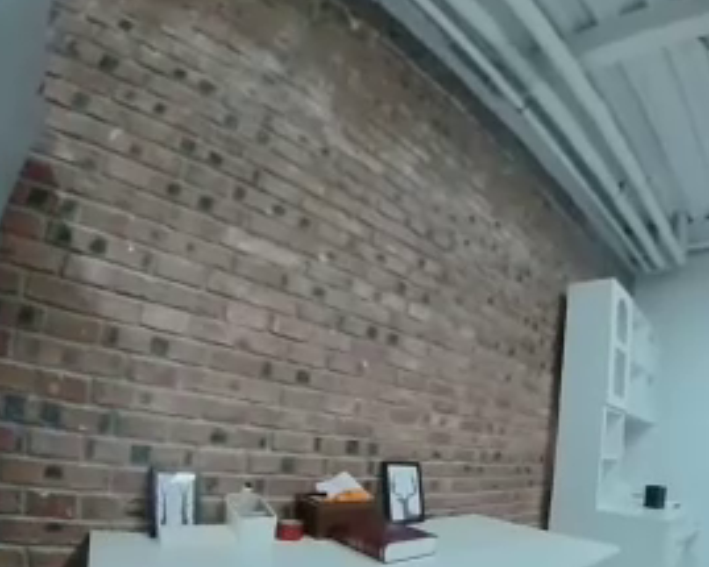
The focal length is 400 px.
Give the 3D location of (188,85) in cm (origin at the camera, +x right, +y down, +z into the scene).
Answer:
(-45.2, -51.8, 109.4)

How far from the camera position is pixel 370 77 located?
145.6 cm

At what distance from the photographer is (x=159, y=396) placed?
3.013ft

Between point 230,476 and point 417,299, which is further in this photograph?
point 417,299

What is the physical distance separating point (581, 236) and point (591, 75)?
94.1cm

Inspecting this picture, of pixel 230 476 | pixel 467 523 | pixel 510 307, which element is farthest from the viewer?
pixel 510 307

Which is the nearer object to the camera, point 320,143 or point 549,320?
point 320,143

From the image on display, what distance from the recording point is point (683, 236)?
235.3 centimetres

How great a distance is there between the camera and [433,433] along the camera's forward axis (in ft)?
4.319

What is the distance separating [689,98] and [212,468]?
104.87 inches

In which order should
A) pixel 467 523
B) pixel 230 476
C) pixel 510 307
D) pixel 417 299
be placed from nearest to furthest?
pixel 230 476, pixel 467 523, pixel 417 299, pixel 510 307

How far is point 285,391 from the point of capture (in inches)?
42.50

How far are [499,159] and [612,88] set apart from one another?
819mm

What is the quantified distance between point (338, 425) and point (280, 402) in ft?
0.616

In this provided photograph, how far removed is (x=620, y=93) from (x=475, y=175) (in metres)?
1.059

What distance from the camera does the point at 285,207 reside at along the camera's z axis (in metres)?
1.194

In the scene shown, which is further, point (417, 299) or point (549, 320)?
point (549, 320)

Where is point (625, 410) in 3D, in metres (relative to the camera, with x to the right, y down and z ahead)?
(1.352, 0.608, 1.626)

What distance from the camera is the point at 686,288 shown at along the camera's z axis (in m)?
2.309

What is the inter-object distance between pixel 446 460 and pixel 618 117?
2.114m

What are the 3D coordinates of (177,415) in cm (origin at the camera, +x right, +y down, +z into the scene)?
(-42.1, 28.0, 92.8)

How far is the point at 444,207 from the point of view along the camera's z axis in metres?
1.556

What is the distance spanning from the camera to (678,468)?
72.23 inches
